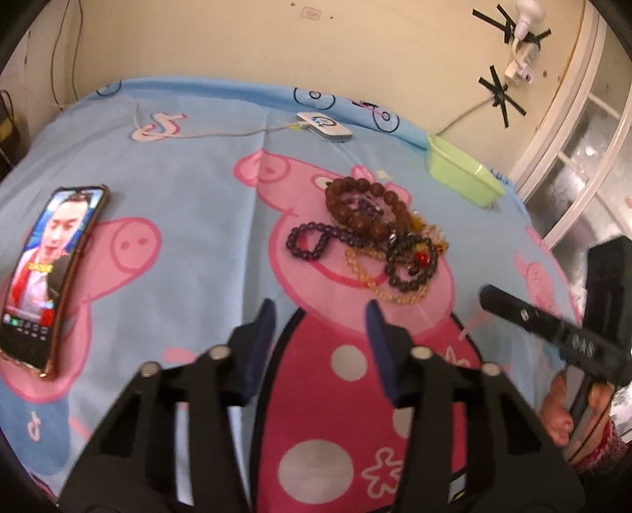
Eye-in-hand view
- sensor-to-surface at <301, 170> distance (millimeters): 260
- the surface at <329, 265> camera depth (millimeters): 182
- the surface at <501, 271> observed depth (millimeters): 261
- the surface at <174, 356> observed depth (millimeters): 106
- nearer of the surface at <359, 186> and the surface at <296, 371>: surface at <296, 371>
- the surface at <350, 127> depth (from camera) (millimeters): 413
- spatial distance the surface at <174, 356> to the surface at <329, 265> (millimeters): 124
